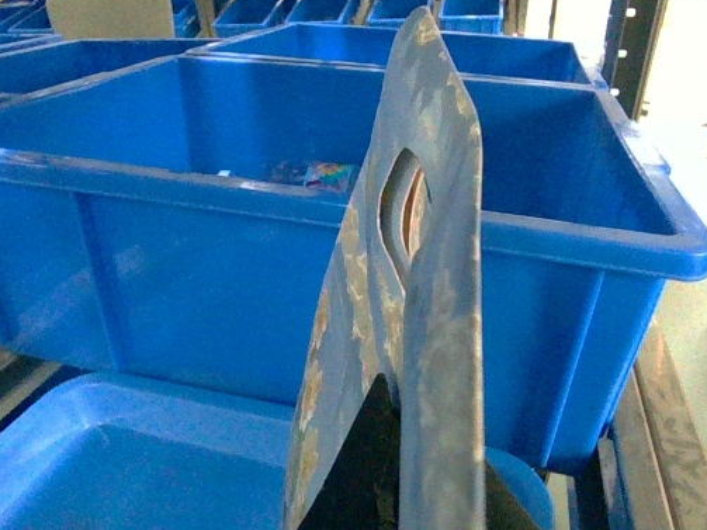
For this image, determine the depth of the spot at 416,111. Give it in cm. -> about 10.4 centimetres
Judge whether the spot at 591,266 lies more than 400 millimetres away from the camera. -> no
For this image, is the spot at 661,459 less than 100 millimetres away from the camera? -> no
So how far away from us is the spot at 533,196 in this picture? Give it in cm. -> about 60.1 centimetres
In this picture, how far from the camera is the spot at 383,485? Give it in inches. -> about 2.8 inches
